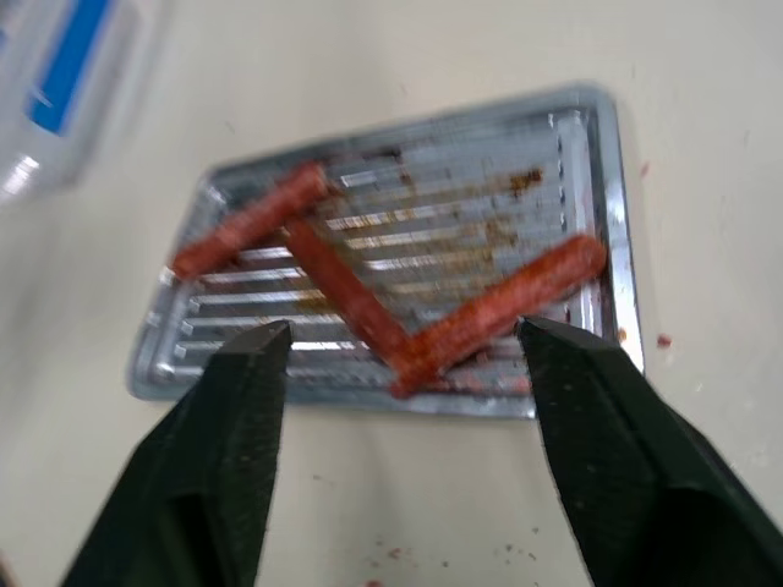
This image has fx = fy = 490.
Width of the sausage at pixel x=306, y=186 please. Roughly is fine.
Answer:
approximately 2 cm
